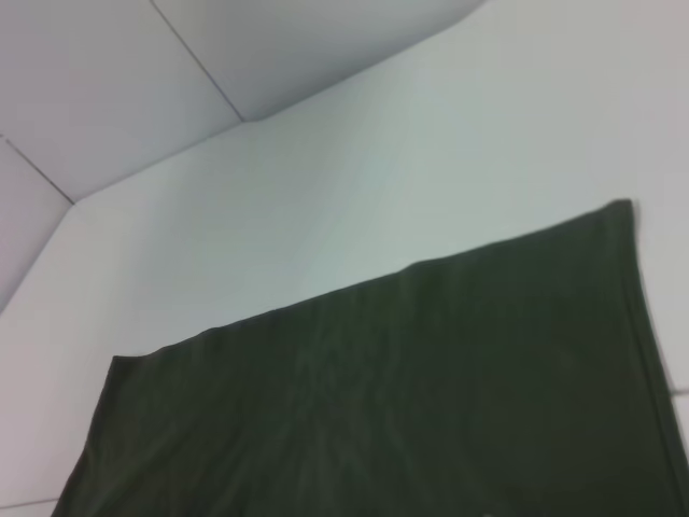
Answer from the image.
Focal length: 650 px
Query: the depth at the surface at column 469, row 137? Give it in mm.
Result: 639
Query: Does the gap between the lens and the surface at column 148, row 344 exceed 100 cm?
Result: No
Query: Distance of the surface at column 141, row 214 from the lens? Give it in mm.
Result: 965
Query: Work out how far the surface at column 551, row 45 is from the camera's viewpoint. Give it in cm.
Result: 68
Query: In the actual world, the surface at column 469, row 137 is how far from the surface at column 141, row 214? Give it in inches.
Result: 21
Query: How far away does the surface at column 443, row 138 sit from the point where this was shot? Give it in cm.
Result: 66
